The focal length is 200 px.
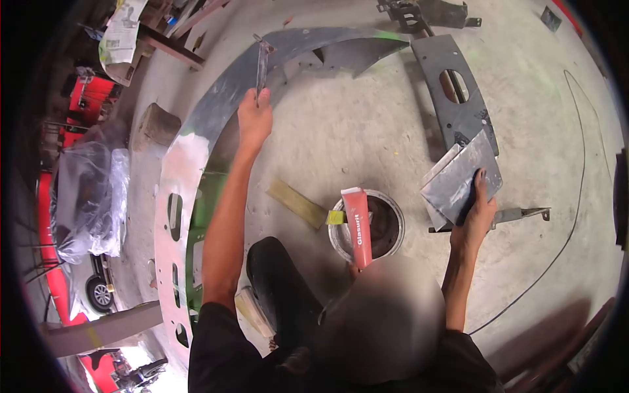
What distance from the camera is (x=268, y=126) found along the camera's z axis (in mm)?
338

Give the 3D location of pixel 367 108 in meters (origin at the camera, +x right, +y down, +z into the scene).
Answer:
(0.160, -0.310, 0.618)

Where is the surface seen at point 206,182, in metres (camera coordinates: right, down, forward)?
(-0.453, -0.072, 0.717)

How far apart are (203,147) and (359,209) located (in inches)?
16.72

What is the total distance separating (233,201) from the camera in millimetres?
329

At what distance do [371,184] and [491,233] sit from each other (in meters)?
0.446

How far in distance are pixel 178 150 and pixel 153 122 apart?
626 mm

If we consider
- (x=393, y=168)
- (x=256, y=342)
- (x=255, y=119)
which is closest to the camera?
(x=255, y=119)

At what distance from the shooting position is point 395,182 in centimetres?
58.4

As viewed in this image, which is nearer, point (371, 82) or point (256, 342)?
point (371, 82)

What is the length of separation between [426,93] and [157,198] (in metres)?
0.971

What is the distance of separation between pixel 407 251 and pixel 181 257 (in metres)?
0.686

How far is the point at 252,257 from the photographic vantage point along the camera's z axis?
1.850 feet

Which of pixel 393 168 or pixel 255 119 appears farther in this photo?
pixel 393 168

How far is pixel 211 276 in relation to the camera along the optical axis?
0.291m

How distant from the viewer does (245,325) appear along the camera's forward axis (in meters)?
0.745

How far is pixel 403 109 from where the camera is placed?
0.584 meters

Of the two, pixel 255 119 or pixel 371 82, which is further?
pixel 371 82

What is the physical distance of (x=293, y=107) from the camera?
2.295 feet

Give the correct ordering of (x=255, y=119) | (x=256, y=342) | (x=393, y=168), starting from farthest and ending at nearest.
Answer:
(x=256, y=342) → (x=393, y=168) → (x=255, y=119)

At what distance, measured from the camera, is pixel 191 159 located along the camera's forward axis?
46.7cm

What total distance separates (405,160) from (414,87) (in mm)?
276

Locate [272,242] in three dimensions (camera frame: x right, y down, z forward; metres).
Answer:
(-0.146, 0.130, 0.602)
